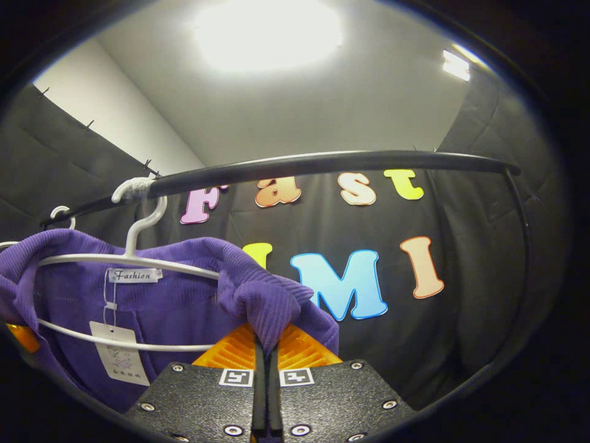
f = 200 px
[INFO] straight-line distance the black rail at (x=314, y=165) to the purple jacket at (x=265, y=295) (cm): 10
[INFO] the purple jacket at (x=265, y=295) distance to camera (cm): 11
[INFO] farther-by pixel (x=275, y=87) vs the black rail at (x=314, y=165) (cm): 142
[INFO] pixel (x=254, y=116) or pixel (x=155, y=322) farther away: pixel (x=254, y=116)
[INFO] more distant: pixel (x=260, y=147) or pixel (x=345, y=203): pixel (x=260, y=147)
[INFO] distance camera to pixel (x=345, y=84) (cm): 152
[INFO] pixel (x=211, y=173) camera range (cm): 14
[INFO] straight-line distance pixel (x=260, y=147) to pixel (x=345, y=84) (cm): 143
